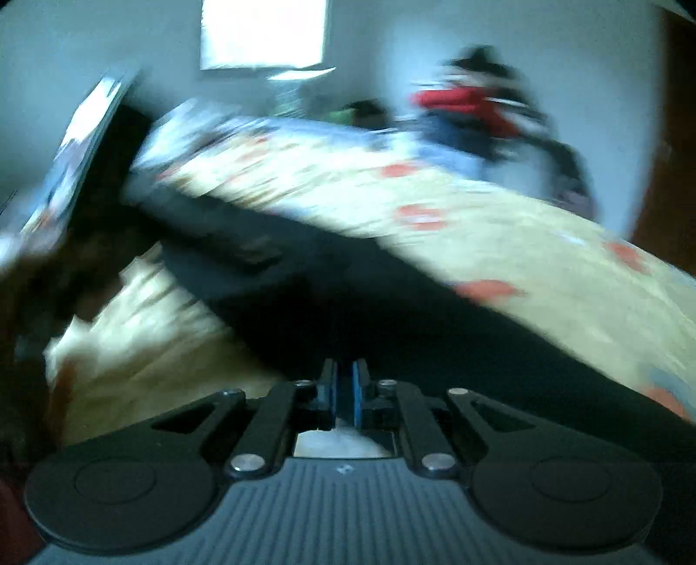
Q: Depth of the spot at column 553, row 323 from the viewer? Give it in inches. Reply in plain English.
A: The spot at column 553, row 323 has a depth from the camera of 11.3 inches.
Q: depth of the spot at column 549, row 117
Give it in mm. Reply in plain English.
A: Measured from the camera, the spot at column 549, row 117 is 1788 millimetres away.
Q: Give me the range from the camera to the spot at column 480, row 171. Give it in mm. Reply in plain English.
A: The estimated depth of the spot at column 480, row 171 from the camera is 1015 millimetres.
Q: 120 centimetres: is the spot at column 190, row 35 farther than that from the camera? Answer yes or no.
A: yes
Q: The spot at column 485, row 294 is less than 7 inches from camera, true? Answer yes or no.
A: no
